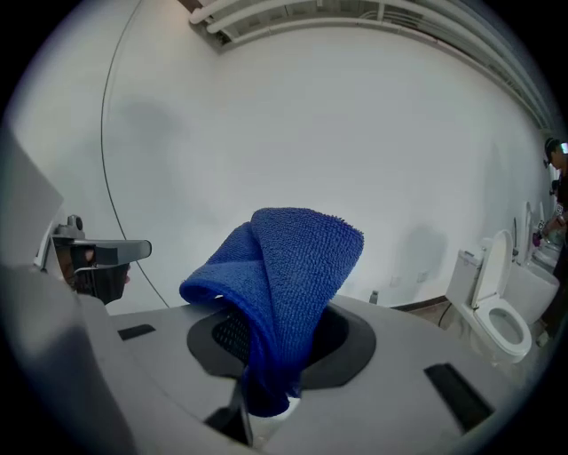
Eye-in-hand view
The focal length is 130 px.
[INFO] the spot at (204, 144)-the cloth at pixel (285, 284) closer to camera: the cloth at pixel (285, 284)
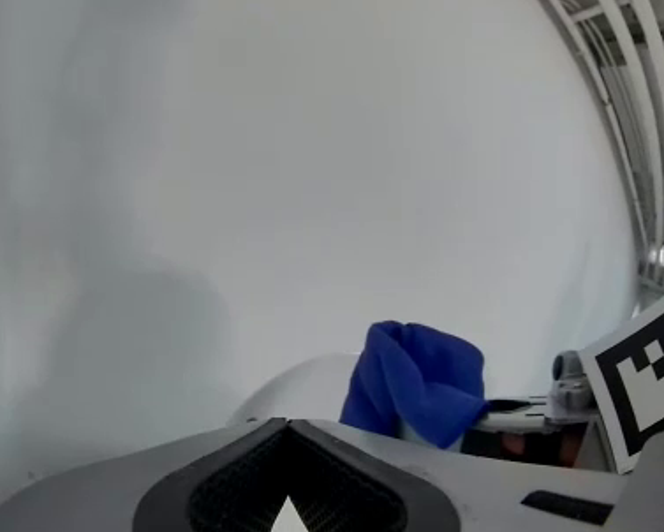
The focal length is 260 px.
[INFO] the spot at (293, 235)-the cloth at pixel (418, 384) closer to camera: the cloth at pixel (418, 384)
